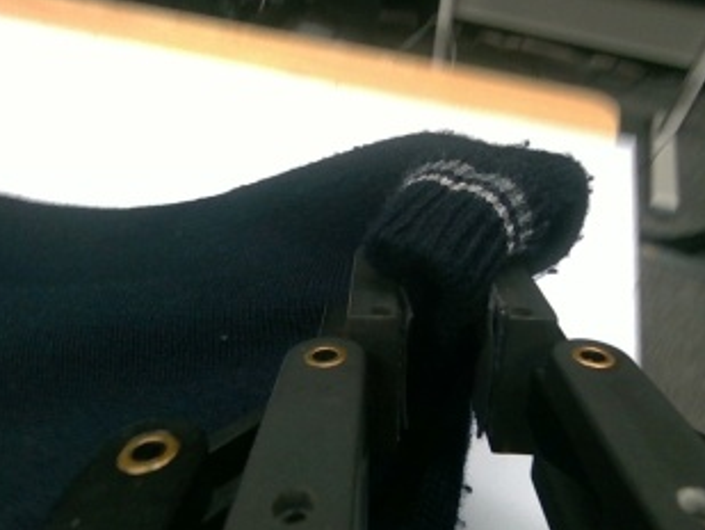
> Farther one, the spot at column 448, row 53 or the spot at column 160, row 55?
The spot at column 448, row 53.
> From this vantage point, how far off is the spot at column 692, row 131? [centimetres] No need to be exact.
155 cm from the camera.
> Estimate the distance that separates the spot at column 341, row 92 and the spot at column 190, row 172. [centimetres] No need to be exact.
approx 13 cm
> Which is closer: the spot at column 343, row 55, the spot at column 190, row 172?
Closer: the spot at column 190, row 172
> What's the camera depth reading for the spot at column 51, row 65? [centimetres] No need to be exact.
It's about 38 cm away.
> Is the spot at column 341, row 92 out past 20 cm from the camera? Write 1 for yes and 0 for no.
1
